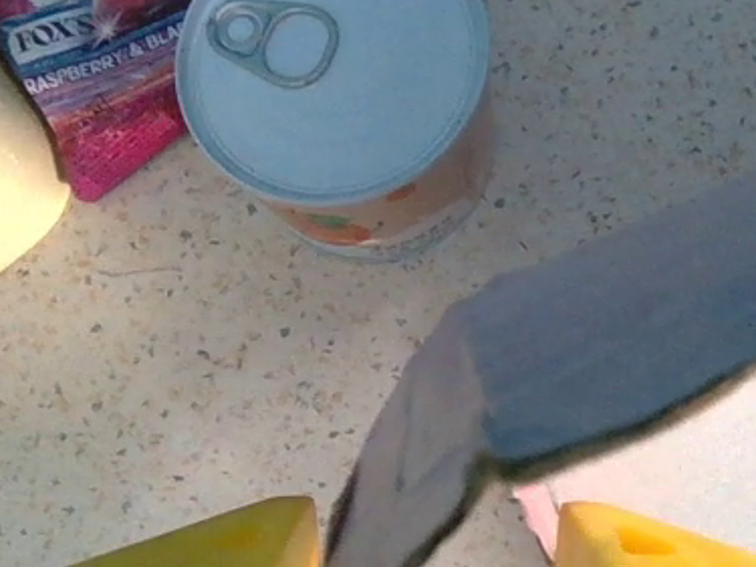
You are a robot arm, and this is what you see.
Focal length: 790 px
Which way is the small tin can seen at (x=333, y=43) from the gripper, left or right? Left.
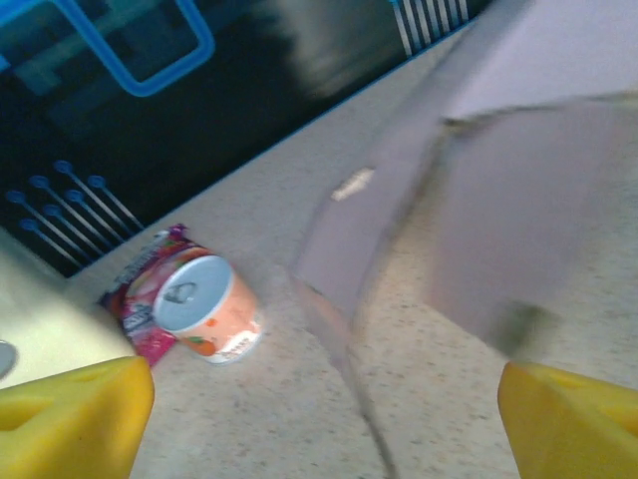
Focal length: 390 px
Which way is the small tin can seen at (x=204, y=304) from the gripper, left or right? Left.
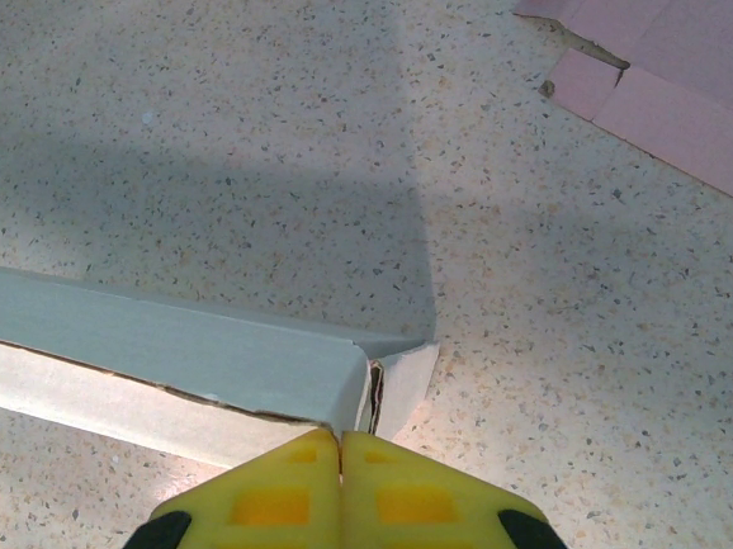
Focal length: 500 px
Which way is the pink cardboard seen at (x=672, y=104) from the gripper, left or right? Right.
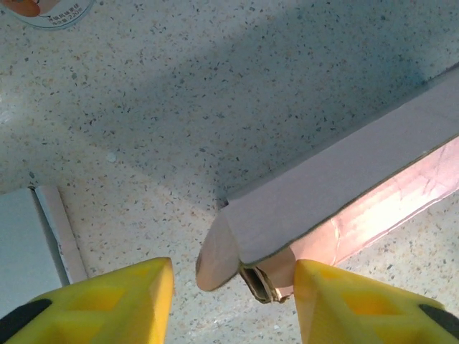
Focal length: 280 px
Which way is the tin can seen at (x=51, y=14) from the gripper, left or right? Left.
